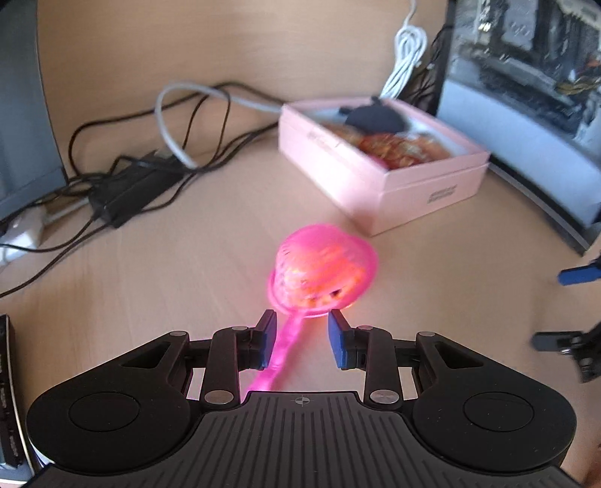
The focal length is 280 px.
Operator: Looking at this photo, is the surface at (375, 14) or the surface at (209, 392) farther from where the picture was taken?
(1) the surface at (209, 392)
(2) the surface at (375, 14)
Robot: 2
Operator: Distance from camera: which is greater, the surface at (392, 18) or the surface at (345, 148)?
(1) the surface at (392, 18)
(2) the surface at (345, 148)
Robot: 1
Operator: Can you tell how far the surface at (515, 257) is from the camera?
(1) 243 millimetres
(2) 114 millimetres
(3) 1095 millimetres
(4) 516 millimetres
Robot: 1
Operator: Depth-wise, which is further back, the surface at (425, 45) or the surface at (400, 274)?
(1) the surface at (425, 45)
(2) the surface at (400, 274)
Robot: 1
